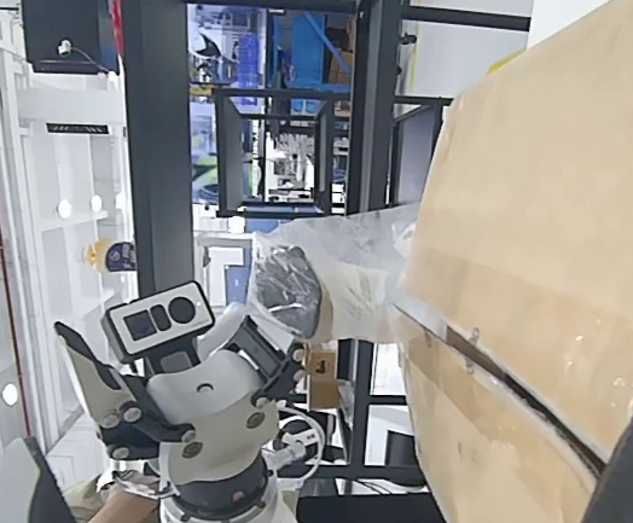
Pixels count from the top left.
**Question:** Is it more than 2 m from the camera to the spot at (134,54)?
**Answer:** no

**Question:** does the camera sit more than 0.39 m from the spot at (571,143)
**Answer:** no

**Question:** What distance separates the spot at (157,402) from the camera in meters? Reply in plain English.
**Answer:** Roughly 0.286 m from the viewpoint.

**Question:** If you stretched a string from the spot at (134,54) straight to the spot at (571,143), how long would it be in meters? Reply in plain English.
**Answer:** Roughly 0.793 m.

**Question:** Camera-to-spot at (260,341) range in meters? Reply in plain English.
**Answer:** The spot at (260,341) sits about 0.317 m away.

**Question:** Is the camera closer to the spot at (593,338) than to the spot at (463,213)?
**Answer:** yes

